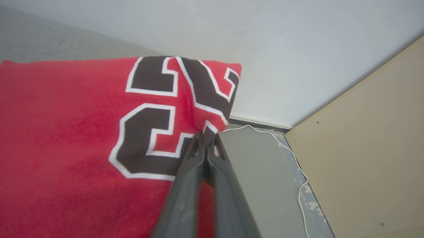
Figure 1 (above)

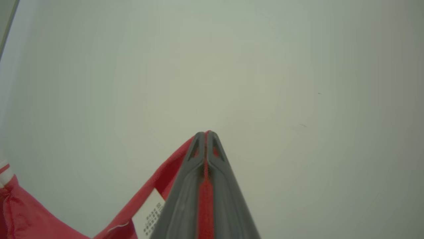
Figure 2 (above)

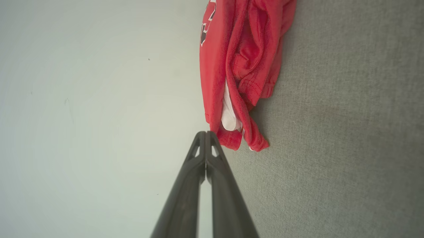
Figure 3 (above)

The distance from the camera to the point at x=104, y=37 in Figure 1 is 0.21 m.
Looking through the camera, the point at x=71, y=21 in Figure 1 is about 0.20 m away.
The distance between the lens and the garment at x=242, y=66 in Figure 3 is 0.18 m.
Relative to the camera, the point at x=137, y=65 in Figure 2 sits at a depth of 0.48 m.
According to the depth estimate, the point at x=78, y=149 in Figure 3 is 0.58 m from the camera.
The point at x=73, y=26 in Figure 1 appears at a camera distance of 0.19 m.
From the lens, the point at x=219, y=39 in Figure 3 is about 0.18 m away.
